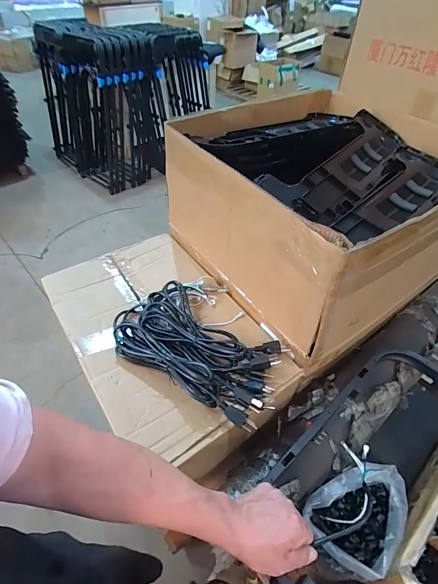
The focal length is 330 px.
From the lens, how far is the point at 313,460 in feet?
2.009

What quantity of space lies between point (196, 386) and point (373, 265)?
35.3 cm

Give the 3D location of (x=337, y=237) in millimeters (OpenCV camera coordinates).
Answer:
(166, -77, 464)

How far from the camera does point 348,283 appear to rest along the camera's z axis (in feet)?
1.629

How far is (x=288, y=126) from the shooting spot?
0.833 meters

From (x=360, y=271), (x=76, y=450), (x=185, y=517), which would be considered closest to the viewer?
(x=76, y=450)

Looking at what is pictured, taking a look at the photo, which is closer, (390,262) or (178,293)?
(390,262)

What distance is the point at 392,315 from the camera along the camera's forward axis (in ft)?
2.654

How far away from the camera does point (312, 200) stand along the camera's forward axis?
0.651 meters

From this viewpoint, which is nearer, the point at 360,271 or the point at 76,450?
the point at 76,450

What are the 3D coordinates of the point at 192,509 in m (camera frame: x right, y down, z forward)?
(-0.033, 0.270, 0.410)

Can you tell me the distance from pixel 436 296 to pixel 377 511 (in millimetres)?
539

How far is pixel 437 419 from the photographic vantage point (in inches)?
34.63

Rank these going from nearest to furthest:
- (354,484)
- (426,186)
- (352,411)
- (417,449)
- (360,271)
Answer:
(360,271)
(354,484)
(352,411)
(426,186)
(417,449)

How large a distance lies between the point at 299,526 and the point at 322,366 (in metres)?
0.309

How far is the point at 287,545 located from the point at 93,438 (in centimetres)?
28.0

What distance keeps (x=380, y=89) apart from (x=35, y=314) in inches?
78.05

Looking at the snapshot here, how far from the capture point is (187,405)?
600 millimetres

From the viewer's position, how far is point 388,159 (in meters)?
0.801

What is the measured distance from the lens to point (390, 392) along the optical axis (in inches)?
26.39

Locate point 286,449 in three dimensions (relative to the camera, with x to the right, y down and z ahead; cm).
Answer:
(11.9, 27.9, 58.4)

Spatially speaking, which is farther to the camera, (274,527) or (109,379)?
(109,379)

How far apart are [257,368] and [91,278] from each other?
46.5 cm
